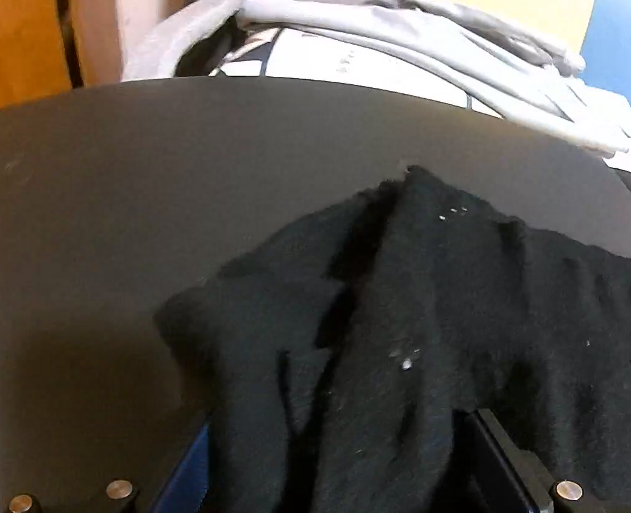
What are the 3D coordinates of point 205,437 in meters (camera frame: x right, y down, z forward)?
(-0.031, 0.048, 0.090)

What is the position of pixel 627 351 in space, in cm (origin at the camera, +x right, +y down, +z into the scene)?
(12.3, 3.3, 10.6)

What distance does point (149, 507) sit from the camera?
5.7 centimetres

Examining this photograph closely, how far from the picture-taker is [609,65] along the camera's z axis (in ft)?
2.06

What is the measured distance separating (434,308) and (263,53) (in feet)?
1.84

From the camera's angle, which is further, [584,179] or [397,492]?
[584,179]

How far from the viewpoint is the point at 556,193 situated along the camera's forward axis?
0.763 feet

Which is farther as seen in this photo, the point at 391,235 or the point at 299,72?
the point at 299,72

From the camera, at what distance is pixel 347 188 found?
202mm

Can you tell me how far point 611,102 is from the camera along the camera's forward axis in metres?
0.57

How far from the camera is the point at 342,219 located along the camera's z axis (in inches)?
6.15

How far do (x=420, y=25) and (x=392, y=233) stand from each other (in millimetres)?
620

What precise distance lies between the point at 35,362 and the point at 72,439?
0.04 m

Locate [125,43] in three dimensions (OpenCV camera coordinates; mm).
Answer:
(-650, -747, 1011)

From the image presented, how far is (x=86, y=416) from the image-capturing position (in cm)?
11.3

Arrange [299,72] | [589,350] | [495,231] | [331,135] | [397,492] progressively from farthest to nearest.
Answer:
1. [299,72]
2. [331,135]
3. [495,231]
4. [589,350]
5. [397,492]

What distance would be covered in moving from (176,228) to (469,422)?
0.498 ft

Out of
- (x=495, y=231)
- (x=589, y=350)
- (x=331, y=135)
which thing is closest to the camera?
(x=589, y=350)

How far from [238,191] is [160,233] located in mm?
46

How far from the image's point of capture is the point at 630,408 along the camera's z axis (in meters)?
0.09

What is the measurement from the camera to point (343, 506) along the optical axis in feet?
0.26

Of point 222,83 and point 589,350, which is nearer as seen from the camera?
point 589,350

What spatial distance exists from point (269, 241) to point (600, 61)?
98.5cm
